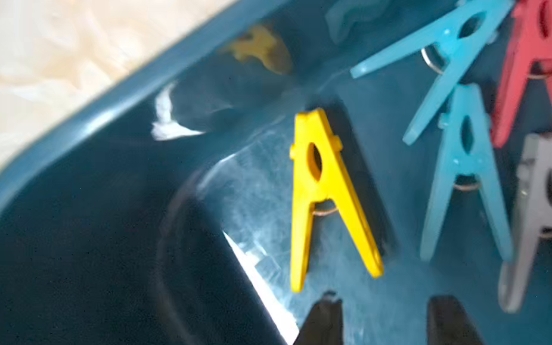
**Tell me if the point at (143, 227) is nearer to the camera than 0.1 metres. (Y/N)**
N

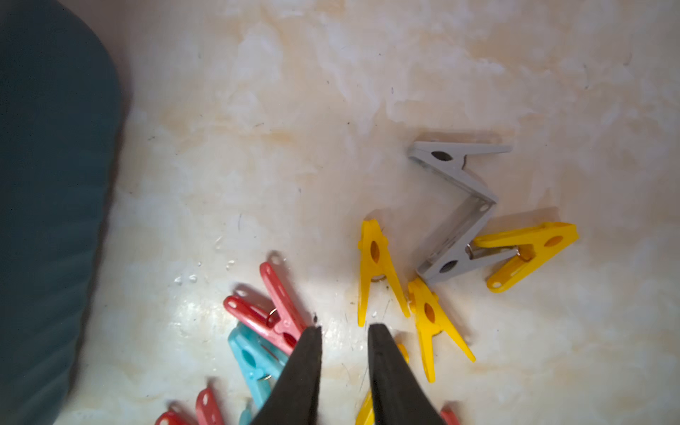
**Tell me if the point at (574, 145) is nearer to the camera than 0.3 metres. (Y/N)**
Y

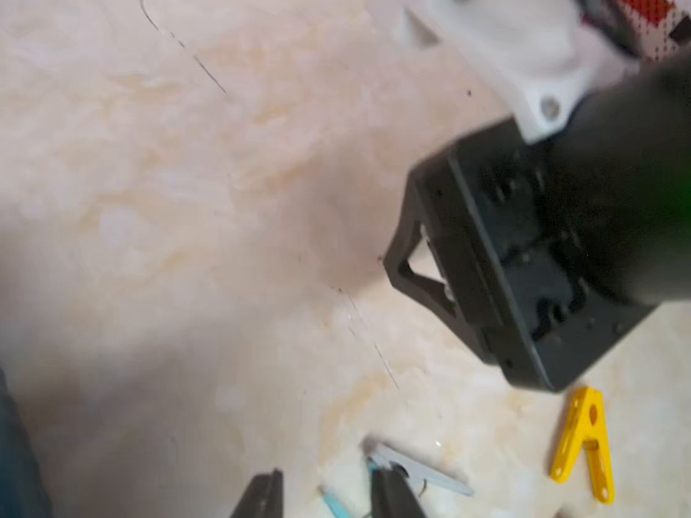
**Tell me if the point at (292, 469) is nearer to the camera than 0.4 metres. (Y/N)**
Y

